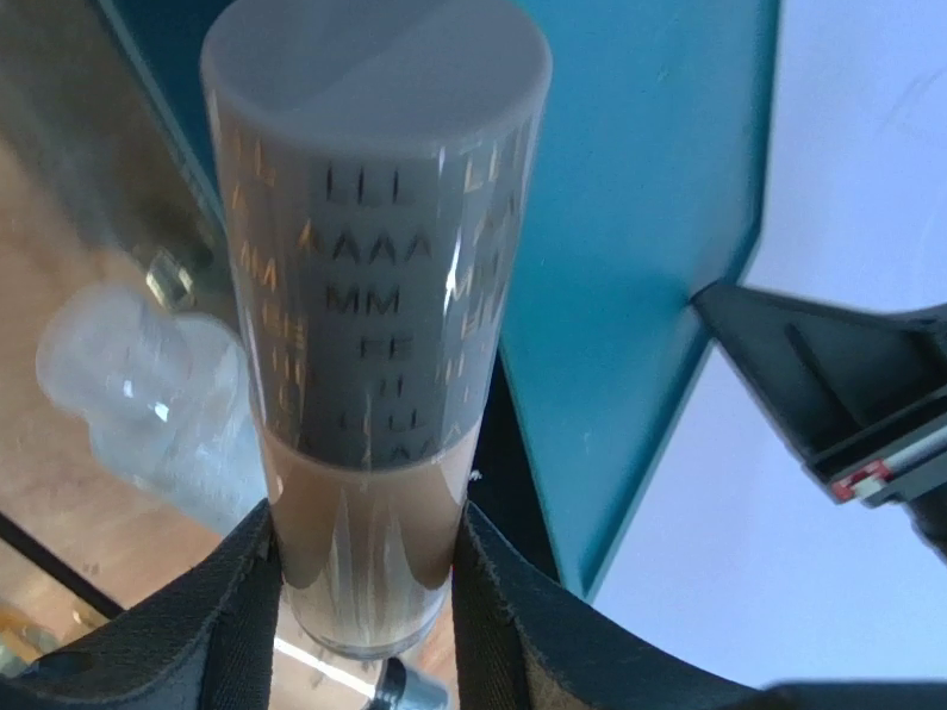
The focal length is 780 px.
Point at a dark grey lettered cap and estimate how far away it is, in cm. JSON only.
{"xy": [378, 79], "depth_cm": 6.8}
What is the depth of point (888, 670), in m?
0.608
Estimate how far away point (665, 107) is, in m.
0.245
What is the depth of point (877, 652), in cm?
60.8
